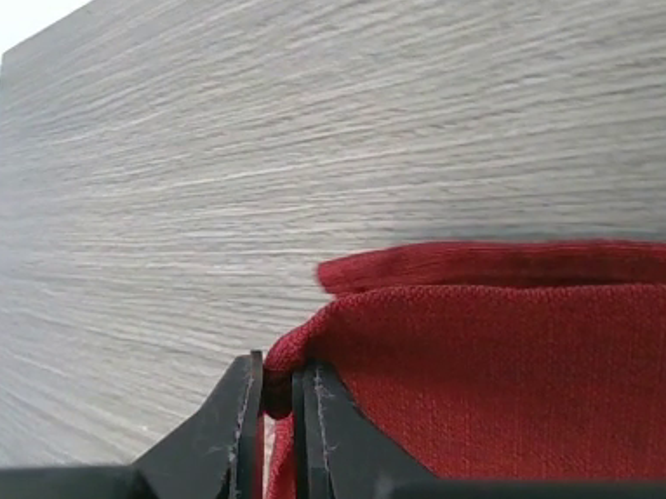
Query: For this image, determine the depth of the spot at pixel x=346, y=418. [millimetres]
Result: I'd say 105 mm.
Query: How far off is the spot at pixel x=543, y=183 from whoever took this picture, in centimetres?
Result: Roughly 16.9 cm from the viewpoint.
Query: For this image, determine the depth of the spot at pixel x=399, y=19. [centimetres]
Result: It's 21.0 cm away.
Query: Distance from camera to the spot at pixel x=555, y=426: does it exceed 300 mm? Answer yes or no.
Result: no
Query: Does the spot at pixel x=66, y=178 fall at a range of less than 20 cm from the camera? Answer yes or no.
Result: no
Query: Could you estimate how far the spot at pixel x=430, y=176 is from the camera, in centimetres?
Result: Close to 19.4 cm.
